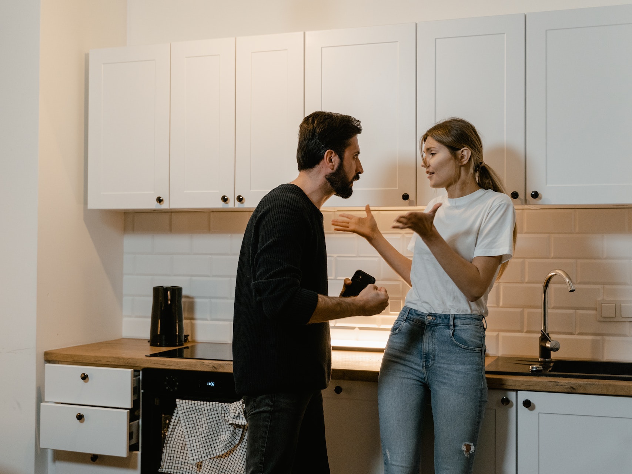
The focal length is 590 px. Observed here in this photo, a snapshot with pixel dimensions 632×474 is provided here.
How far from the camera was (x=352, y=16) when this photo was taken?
286 cm

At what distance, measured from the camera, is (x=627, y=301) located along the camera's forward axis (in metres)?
2.50

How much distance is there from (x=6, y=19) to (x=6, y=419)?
1798 millimetres

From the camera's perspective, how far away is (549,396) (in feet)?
6.68

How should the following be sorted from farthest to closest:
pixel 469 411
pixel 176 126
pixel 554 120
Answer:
pixel 176 126 > pixel 554 120 > pixel 469 411

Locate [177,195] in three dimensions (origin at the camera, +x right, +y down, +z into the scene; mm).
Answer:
(-640, -192, 2702)

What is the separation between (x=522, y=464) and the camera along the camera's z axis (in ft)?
6.72

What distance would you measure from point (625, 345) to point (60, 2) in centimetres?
293

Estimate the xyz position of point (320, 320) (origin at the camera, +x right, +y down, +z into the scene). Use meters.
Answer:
(0.01, 0.24, 1.72)

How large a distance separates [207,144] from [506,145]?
1286mm

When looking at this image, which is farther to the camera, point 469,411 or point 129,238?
point 129,238

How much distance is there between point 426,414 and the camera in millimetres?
2129

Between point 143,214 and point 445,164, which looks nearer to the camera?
point 445,164

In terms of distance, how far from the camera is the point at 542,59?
7.48 ft

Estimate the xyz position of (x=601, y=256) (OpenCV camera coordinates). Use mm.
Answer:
(1210, 83, 2527)

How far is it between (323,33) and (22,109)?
138cm

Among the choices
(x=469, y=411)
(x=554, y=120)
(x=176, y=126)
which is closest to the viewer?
(x=469, y=411)

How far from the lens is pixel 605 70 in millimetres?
2226

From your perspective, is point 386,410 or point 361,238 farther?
point 361,238

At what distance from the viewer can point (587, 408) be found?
79.1 inches

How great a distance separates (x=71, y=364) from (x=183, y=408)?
60cm

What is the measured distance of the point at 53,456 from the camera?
2.64 meters

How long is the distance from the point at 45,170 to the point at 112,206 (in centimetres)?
33
